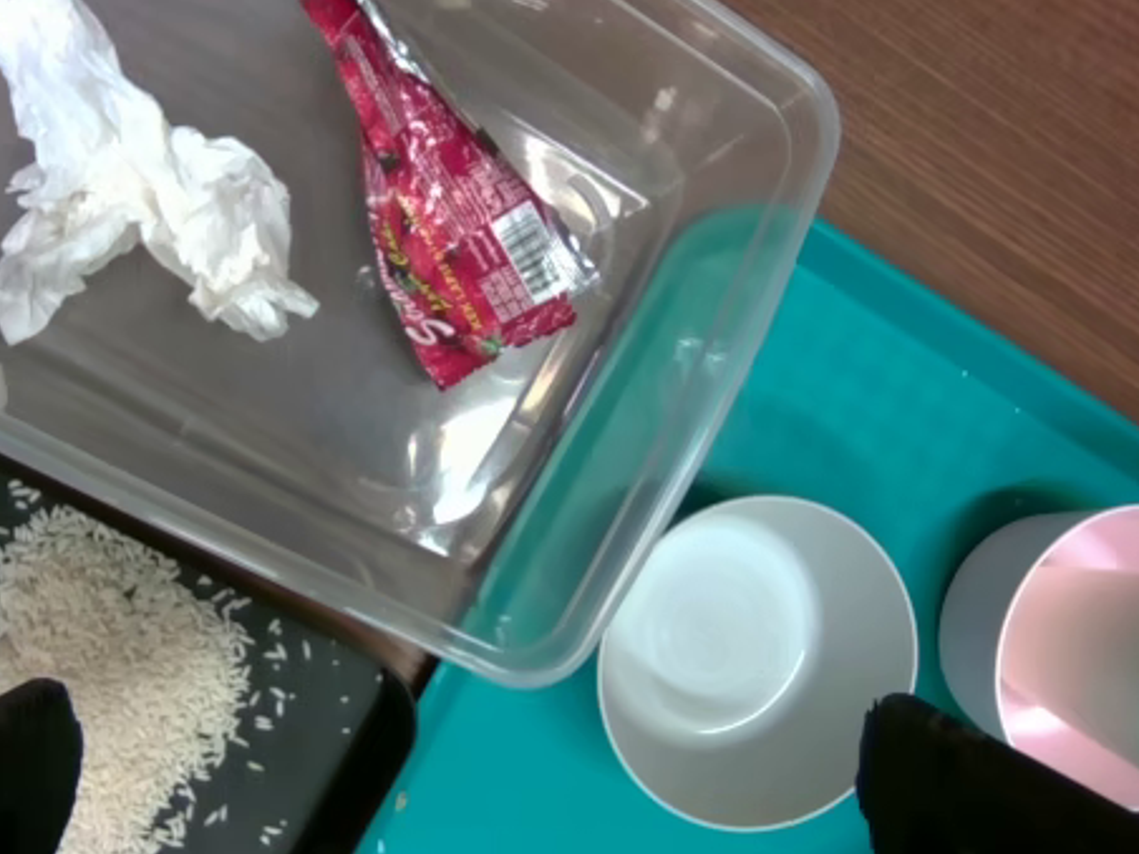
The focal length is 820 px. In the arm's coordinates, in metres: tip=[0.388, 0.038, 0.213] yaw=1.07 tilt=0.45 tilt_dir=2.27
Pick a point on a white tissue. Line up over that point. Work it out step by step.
White tissue: at (132, 182)
Going straight down, the gripper lands at: (370, 504)
Offset right in the picture ≈ -0.073 m
Offset up in the picture ≈ 0.102 m
Picture right, in the arm's axes = (cos(yaw), sin(yaw)) = (cos(1.07), sin(1.07)) = (0.480, 0.877)
Picture up, in the arm's axes = (-sin(yaw), cos(yaw)) = (-0.877, 0.480)
Move = offset right * picture right + offset up * picture up = -0.073 * (0.480, 0.877) + 0.102 * (-0.877, 0.480) = (-0.124, -0.015) m
Goal = tip + move = (0.388, 0.038) + (-0.124, -0.015) = (0.264, 0.023) m
Length of the move = sqrt((-0.124)^2 + (-0.015)^2) = 0.125 m
Lined up already (within 0.02 m)? 0.125 >= 0.02, so no
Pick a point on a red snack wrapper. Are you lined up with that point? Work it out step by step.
Red snack wrapper: at (480, 260)
Going straight down, the gripper lands at: (370, 504)
Offset right in the picture ≈ 0.035 m
Offset up in the picture ≈ 0.088 m
Picture right, in the arm's axes = (cos(yaw), sin(yaw)) = (cos(1.07), sin(1.07)) = (0.480, 0.877)
Picture up, in the arm's axes = (-sin(yaw), cos(yaw)) = (-0.877, 0.480)
Move = offset right * picture right + offset up * picture up = 0.035 * (0.480, 0.877) + 0.088 * (-0.877, 0.480) = (-0.060, 0.073) m
Goal = tip + move = (0.388, 0.038) + (-0.060, 0.073) = (0.328, 0.111) m
Length of the move = sqrt((-0.060)^2 + 0.073^2) = 0.094 m
Lined up (within 0.02 m)? 0.094 >= 0.02, so no
